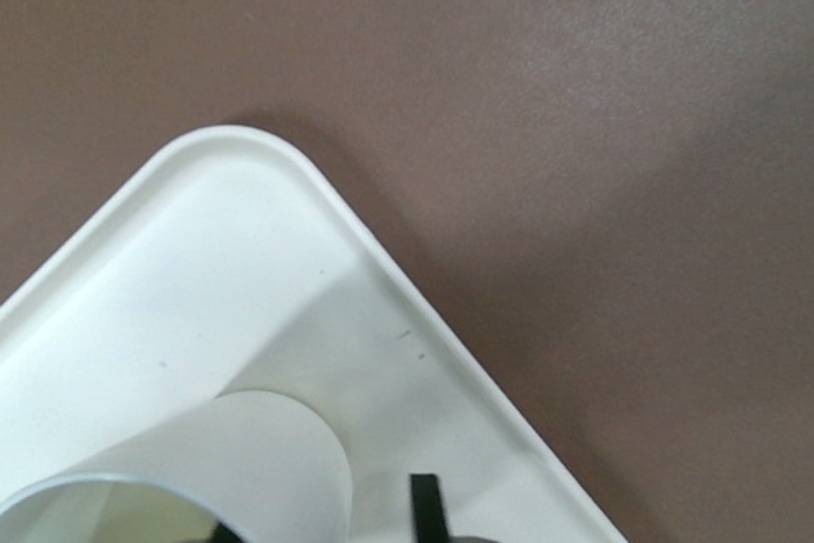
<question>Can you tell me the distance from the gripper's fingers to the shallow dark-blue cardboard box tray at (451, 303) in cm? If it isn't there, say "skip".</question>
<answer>skip</answer>
<question>how far ahead along the gripper direction is the tray at (178, 273)
Report lengths in cm. If it isn't there, say "skip".</question>
<answer>~4 cm.</answer>
